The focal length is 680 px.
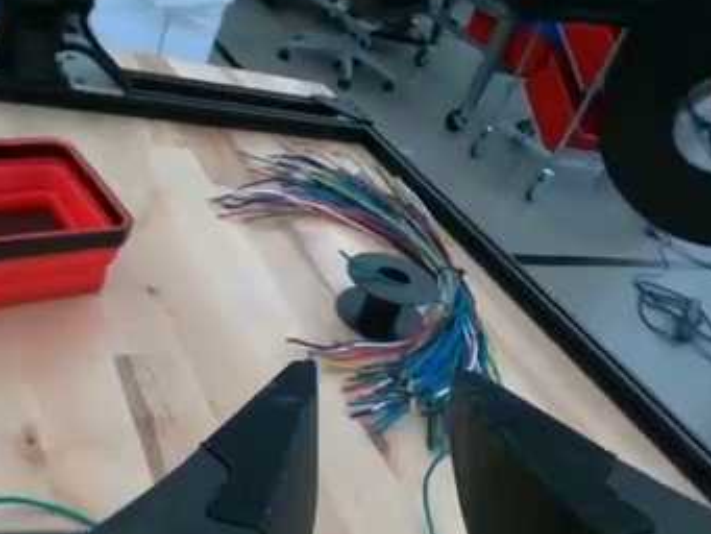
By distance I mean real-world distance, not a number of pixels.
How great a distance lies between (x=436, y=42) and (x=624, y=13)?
184.12 inches

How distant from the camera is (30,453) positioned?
0.304 metres

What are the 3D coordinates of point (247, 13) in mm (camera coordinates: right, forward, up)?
(-659, 4047, 1526)

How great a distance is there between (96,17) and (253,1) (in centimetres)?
262.7

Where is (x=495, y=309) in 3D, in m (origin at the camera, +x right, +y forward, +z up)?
(0.117, 0.575, -0.036)

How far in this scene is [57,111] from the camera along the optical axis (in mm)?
593

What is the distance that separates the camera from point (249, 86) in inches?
31.80

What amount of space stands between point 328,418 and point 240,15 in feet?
12.960

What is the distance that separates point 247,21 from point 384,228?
3664mm

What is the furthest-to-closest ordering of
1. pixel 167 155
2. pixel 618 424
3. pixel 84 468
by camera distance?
pixel 167 155
pixel 618 424
pixel 84 468

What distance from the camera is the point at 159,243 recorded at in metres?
0.481

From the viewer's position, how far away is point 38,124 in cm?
56.3

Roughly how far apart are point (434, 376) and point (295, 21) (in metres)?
4.085

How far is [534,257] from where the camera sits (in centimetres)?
261.8

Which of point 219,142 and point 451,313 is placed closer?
point 451,313

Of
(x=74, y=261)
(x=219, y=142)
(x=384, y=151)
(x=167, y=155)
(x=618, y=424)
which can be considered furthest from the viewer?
(x=384, y=151)

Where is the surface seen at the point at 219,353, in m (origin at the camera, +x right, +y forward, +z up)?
(-0.083, 0.408, -0.053)

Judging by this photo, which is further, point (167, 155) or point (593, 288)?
point (593, 288)

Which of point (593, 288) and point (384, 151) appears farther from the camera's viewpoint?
point (593, 288)

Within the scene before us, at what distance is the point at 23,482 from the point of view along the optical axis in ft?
0.956

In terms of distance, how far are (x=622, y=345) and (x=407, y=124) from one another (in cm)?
169.6

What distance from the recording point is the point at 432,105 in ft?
12.841

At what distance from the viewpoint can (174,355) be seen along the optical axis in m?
0.391
